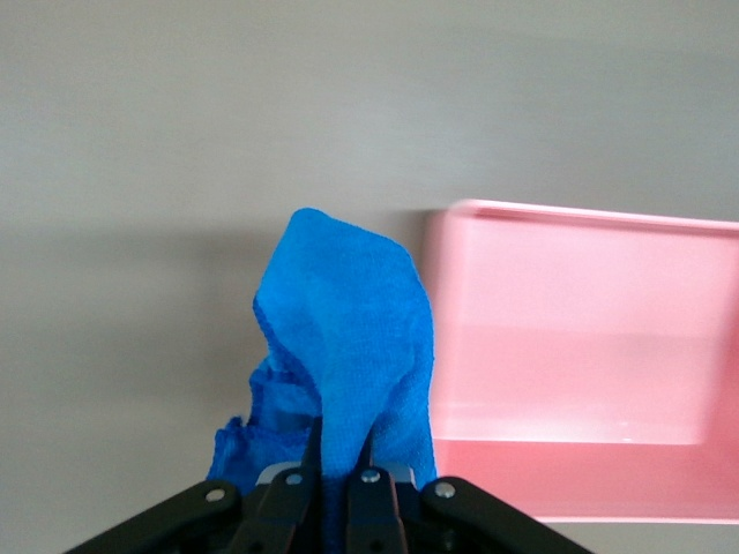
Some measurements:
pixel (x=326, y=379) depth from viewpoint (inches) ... 5.5
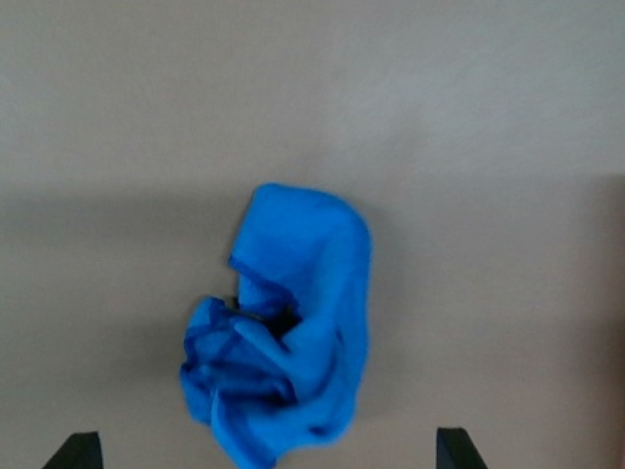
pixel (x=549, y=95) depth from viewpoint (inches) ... 12.0
